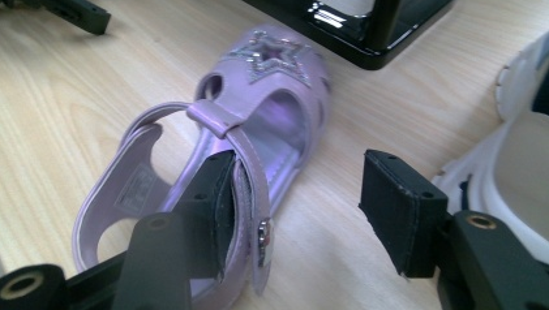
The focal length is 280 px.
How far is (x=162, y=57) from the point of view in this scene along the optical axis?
0.22 metres

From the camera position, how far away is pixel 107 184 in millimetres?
109

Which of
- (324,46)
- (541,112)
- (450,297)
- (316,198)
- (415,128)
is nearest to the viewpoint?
(450,297)

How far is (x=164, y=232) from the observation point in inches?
2.45

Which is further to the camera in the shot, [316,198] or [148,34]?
[148,34]

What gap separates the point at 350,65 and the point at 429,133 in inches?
2.88

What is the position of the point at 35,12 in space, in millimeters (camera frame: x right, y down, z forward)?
(-220, -132, 260)

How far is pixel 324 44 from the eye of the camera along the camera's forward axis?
0.711 feet

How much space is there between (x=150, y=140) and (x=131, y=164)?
0.01 meters

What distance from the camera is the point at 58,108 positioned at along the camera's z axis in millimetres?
195

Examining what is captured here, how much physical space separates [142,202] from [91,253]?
3.0 cm

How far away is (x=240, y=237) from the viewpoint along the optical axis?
0.292 ft

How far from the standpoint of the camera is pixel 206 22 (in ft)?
0.79

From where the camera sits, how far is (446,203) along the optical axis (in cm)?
6.9

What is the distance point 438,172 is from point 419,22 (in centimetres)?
12.3

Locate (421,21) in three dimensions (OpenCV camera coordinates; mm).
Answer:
(111, -101, 212)

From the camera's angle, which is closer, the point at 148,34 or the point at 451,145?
the point at 451,145
